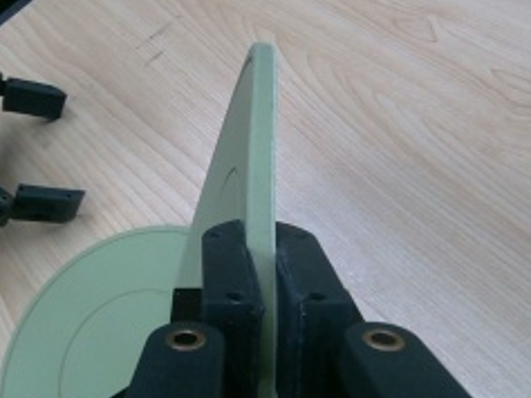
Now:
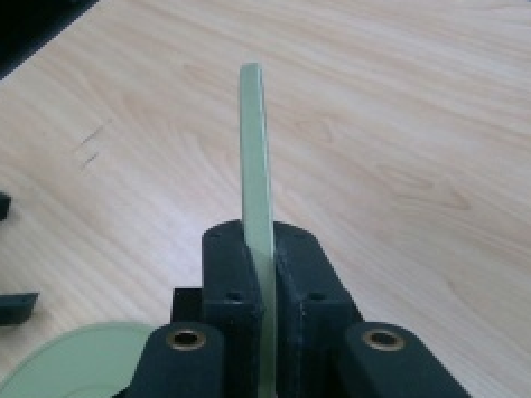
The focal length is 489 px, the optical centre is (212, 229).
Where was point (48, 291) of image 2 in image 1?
[101, 192]
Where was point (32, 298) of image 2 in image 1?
[78, 195]
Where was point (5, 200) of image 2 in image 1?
[61, 96]
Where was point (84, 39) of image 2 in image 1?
out of view
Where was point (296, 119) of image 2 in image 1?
[394, 16]
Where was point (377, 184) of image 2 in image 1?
[489, 91]
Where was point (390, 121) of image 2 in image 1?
[513, 19]
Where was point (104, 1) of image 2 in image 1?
out of view
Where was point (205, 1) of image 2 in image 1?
out of view
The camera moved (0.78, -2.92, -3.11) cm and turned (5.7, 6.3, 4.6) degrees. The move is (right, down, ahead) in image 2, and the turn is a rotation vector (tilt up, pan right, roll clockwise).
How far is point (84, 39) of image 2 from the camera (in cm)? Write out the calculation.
Same point in image 1: out of view, so can't triangulate
Depth ≈ 47.5 cm
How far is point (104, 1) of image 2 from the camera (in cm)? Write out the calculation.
Same point in image 1: out of view, so can't triangulate
Depth ≈ 50.2 cm
